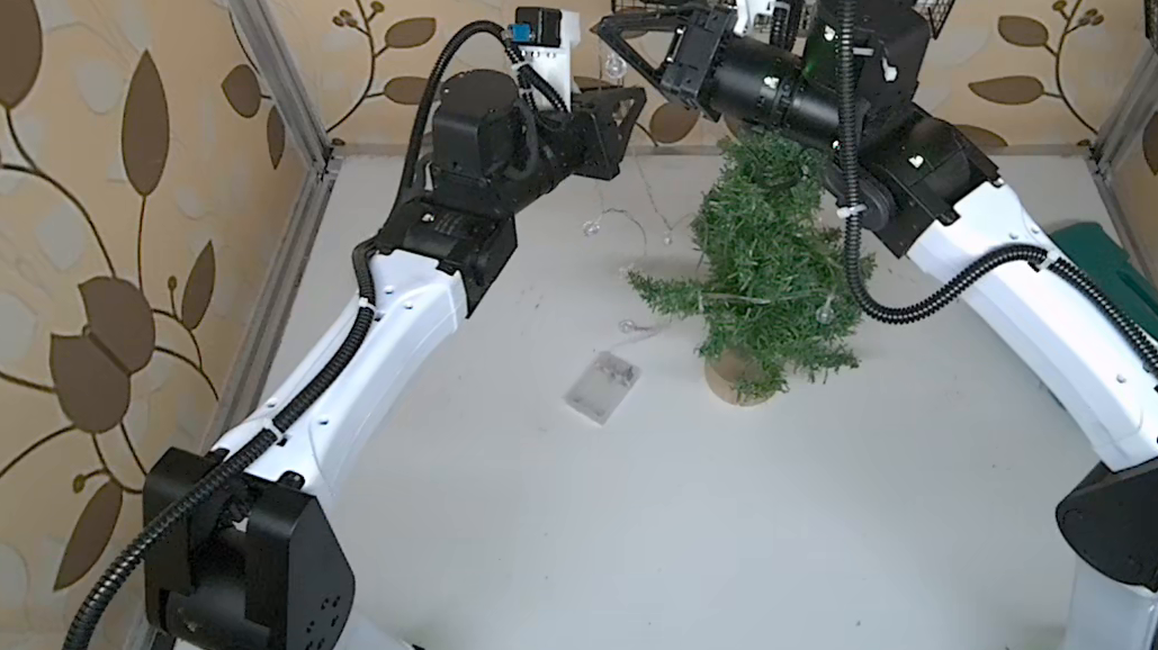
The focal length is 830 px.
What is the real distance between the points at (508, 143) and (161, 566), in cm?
33.4
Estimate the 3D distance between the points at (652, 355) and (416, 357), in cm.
49.5
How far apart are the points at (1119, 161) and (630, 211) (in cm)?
82.3
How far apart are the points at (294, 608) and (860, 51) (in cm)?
43.8
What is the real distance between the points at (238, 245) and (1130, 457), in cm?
94.0
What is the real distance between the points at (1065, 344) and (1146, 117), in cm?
87.9
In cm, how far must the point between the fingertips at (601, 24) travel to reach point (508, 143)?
11.4
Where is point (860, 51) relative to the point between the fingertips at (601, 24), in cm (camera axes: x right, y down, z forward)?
16.3, 4.8, -12.7
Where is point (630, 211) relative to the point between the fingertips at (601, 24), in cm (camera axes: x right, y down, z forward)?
1.3, 13.4, 23.7
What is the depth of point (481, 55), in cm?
113.9
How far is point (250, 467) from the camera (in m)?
0.441
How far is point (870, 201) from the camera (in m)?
0.520
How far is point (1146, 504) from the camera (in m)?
0.458
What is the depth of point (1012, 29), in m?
1.110
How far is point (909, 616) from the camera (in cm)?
83.7
